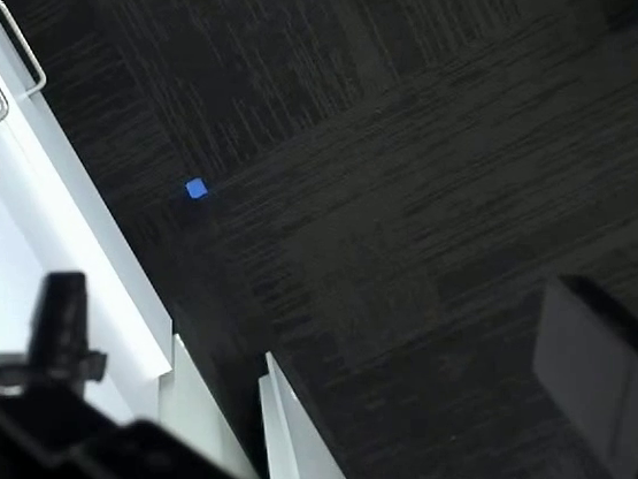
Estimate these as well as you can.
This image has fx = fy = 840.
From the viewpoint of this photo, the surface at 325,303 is 118.3 cm away.
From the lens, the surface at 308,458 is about 104.2 cm away.
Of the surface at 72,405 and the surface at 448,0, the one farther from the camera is the surface at 448,0.
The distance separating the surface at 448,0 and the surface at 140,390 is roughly 62.1 cm.
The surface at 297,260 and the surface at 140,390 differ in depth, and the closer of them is the surface at 140,390.
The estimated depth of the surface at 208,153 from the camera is 109.7 cm.
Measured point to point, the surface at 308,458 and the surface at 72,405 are 96.6 cm apart.
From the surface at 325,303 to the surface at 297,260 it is 7.4 cm.
